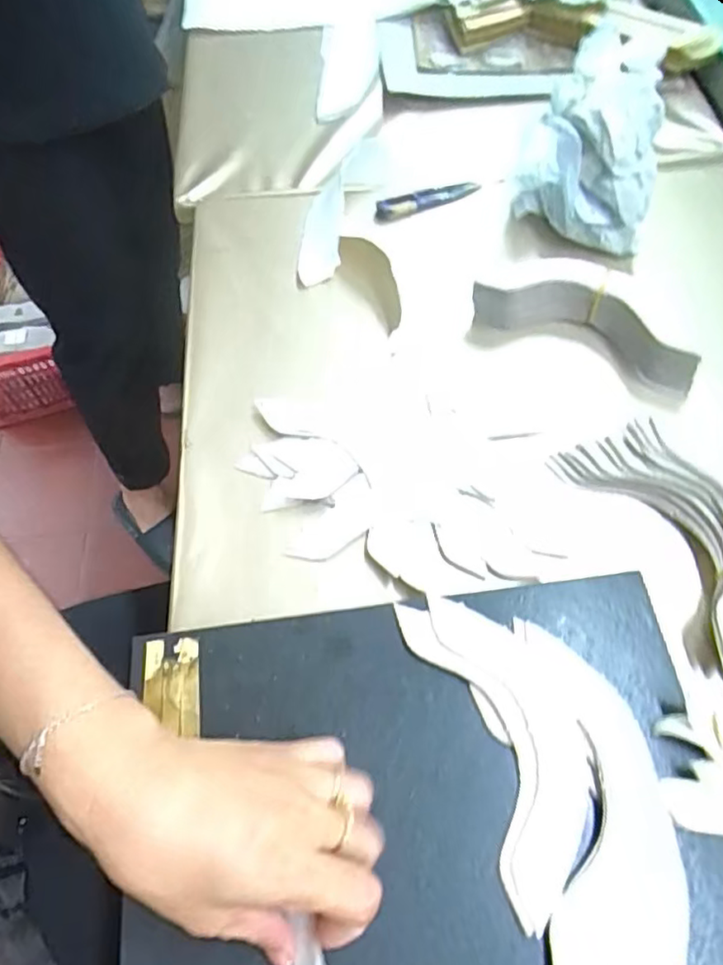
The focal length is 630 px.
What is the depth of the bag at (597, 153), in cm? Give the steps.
Edges: (642, 37), (577, 245)
Actual span parallel to the image plane ~ 18.7 cm
Span in pixels = sqrt((642 - 577)**2 + (245 - 37)**2) = 218 px
Distance from the camera = focal length * actual span / span in pixels = 630 * 18.7 / 218 = 54.0 cm
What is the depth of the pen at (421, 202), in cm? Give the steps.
Edges: (374, 214), (480, 186)
Actual span parallel to the image plane ~ 10.0 cm
Span in pixels = sqrt((480 - 374)**2 + (214 - 186)**2) = 110 px
Distance from the camera = focal length * actual span / span in pixels = 630 * 10.0 / 110 = 57.3 cm
